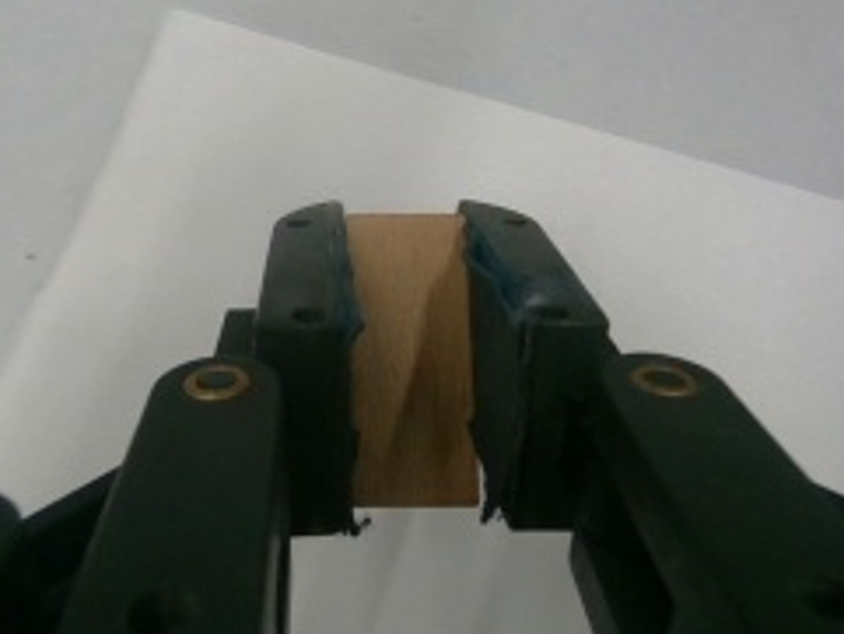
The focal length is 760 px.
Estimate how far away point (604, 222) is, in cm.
13.4
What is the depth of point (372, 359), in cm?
9.8
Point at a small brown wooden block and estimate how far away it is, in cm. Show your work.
Location: (407, 355)
Opposite edges: (409, 213), (417, 501)
Size in the image = √((417 - 409)² + (501 - 213)²) = 288 px
Actual size ≈ 3.7 cm
Depth = focal length · actual size / size in the image = 760 · 3.7 / 288 = 9.8 cm
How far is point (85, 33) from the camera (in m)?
0.15
